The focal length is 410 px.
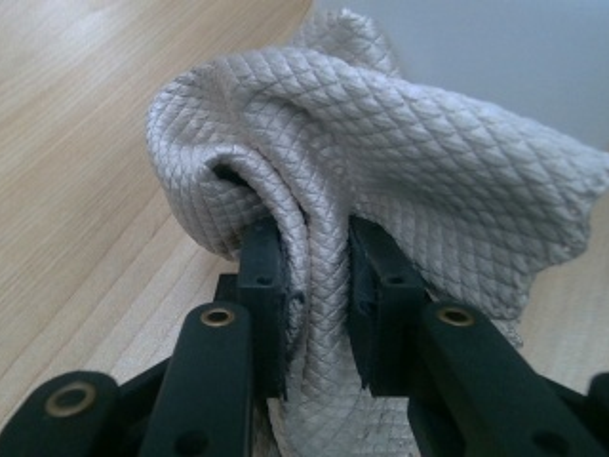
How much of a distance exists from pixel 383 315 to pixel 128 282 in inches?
4.45

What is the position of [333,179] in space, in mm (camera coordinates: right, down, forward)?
(7, -11, 95)

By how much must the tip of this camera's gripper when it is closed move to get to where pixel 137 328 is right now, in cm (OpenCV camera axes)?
(-6.1, 2.9, 3.3)

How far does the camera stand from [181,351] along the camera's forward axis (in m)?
0.06

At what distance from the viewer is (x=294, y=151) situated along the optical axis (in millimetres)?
90

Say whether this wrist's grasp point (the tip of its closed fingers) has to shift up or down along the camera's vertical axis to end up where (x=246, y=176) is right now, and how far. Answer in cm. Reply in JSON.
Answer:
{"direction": "up", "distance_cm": 1.9}

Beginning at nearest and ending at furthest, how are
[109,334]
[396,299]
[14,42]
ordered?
[396,299] < [109,334] < [14,42]

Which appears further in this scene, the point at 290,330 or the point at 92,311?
the point at 92,311

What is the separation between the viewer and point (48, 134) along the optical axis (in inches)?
7.01

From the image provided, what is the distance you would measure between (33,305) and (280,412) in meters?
0.11

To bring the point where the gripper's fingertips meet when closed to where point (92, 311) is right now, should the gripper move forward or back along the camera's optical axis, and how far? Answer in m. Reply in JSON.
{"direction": "forward", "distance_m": 0.034}

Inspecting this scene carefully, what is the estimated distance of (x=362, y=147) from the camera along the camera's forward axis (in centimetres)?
8.7

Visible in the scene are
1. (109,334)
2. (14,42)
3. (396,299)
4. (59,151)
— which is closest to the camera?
(396,299)

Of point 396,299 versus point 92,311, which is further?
point 92,311

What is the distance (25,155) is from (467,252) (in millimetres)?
182

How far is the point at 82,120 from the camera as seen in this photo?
0.18 meters

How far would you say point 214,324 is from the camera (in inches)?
2.67

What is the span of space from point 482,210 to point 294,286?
4.2cm

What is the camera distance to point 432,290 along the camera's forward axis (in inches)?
3.91

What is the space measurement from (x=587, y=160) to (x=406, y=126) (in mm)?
31

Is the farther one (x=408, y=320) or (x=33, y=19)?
(x=33, y=19)

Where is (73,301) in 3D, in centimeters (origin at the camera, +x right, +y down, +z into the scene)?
(-8.7, 2.8, 14.8)

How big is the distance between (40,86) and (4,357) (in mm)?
127

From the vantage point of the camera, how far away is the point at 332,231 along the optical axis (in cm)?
9.4

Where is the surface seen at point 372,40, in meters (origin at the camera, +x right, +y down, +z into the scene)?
(0.015, -0.041, 0.091)

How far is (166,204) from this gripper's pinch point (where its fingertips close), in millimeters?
82

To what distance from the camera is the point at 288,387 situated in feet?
0.30
